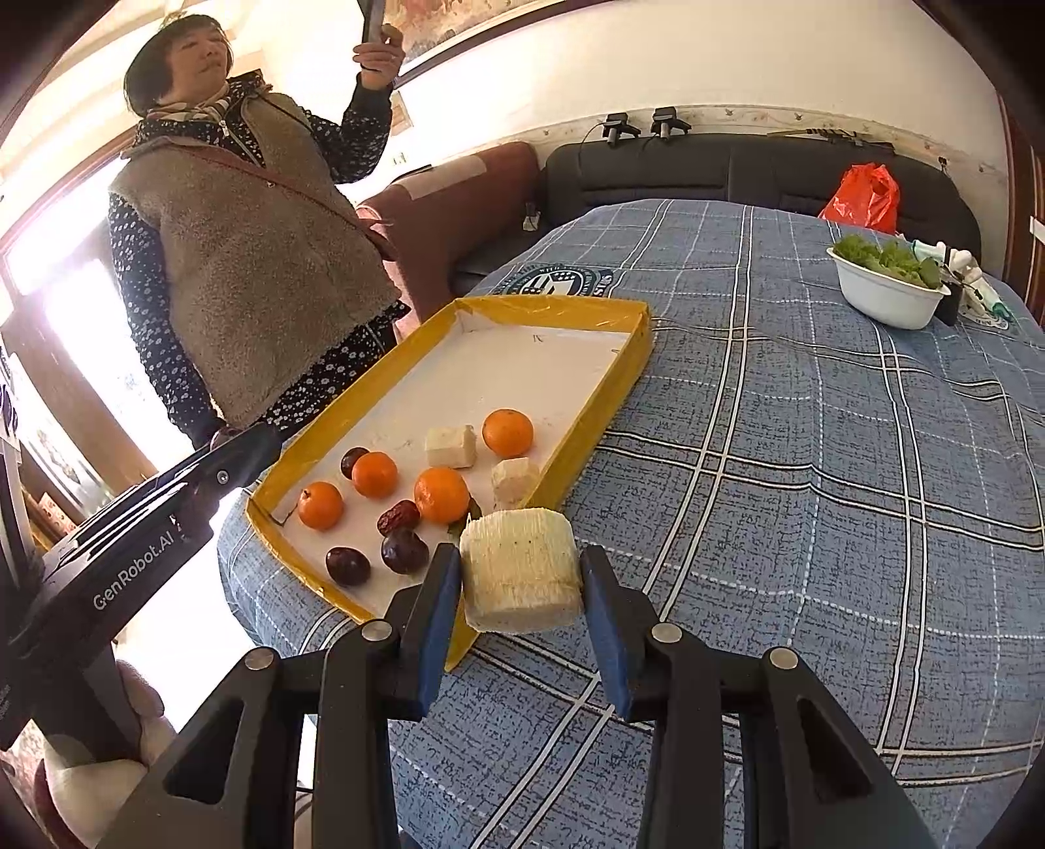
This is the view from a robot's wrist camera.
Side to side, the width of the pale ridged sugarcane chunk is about 3.3 centimeters.
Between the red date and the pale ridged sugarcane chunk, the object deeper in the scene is the red date.
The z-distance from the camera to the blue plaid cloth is 20.1 centimeters.
